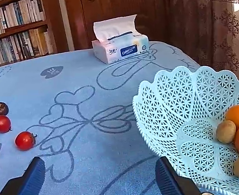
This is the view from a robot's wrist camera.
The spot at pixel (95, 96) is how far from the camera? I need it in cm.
33.5 centimetres
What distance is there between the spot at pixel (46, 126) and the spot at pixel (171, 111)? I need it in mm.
187 millimetres
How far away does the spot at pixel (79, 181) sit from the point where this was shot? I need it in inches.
7.4 inches
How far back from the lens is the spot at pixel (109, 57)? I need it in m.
0.452 metres
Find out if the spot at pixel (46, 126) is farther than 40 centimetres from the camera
Nope
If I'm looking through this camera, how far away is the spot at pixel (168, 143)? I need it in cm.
21.0 centimetres
